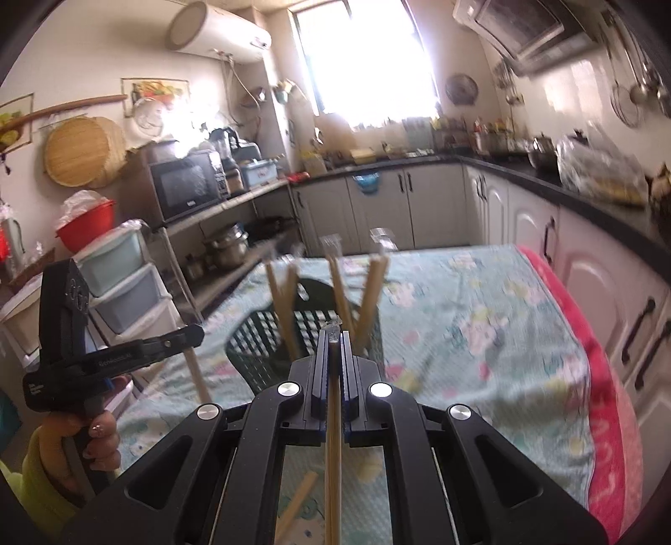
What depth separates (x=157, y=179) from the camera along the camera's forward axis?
32.24 inches

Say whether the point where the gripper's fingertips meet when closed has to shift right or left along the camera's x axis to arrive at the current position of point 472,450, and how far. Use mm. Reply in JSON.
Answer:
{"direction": "right", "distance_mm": 32}

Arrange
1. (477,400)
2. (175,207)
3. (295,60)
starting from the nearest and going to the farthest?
1. (477,400)
2. (175,207)
3. (295,60)

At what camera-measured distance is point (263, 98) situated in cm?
171.9

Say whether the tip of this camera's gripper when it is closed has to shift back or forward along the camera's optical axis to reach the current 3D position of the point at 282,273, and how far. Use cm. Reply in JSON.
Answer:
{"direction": "forward", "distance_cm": 15.3}

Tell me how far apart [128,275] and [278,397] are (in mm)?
1006

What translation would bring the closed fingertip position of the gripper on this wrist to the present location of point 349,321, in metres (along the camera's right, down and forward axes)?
(0.016, 0.014, 0.149)

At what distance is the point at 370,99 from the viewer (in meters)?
1.917

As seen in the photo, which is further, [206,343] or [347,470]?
[206,343]

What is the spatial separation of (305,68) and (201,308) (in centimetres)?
228.2

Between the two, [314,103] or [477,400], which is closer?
[477,400]

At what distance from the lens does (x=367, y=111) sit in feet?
6.489

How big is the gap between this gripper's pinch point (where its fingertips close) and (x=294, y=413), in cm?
6.1

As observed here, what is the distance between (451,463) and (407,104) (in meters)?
2.462

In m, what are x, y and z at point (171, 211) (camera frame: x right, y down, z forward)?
(-0.676, -0.268, 0.901)

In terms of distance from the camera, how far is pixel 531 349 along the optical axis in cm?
27.9

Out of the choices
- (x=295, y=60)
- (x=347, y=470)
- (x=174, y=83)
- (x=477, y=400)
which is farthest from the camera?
(x=295, y=60)

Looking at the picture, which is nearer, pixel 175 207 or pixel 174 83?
pixel 175 207

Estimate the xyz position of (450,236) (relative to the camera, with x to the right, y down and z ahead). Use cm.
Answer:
(84.5, -28.1, 171.1)

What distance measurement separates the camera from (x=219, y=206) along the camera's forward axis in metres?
1.145

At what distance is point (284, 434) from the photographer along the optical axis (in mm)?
63

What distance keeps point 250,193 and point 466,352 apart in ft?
4.515

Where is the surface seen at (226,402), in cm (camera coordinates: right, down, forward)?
(-16.5, 19.5, 33.8)

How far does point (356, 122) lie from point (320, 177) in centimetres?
80.0

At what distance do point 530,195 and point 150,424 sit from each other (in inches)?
41.78

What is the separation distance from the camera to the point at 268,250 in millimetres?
1544

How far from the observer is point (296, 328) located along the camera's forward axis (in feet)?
1.026
